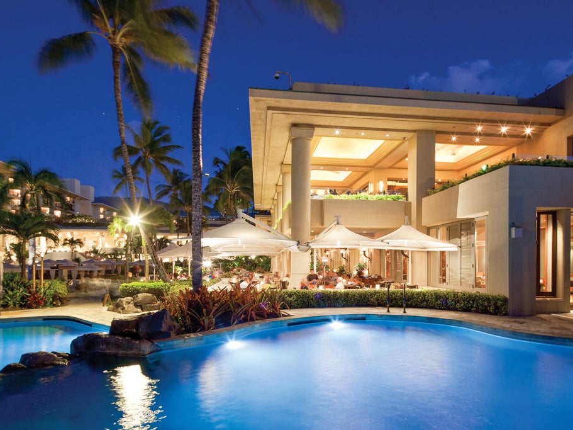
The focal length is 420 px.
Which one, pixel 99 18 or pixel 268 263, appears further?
pixel 268 263

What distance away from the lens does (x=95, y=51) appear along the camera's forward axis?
16.9 meters

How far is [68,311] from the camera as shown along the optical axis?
47.8 ft

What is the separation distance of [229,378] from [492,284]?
363 inches

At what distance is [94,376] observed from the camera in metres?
7.52

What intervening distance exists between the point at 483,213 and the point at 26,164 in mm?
27028

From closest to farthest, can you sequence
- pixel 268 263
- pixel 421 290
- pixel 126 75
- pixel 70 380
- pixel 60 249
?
pixel 70 380 → pixel 421 290 → pixel 126 75 → pixel 268 263 → pixel 60 249

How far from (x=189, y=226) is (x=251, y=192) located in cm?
768

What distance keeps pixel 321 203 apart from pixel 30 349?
40.7 ft

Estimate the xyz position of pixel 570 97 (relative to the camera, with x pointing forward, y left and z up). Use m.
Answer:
(16.75, -11.10, 4.60)

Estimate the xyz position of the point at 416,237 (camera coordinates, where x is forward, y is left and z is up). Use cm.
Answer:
(1376, -420, -73)

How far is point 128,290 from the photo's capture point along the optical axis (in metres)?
15.7

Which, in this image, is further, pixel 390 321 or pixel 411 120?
pixel 411 120

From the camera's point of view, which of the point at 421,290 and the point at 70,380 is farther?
the point at 421,290

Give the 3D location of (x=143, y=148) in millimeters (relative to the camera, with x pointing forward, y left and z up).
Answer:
(30917, 10556, 4878)

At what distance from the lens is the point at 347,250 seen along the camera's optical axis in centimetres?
2871

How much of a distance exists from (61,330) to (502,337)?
39.3ft

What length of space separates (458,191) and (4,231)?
683 inches

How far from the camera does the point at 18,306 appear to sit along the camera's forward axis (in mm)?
15411

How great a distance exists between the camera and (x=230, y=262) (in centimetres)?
3550

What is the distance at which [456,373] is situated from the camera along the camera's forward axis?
8.03 metres

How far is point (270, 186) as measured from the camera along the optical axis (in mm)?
33948

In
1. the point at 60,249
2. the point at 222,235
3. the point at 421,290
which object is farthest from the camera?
the point at 60,249
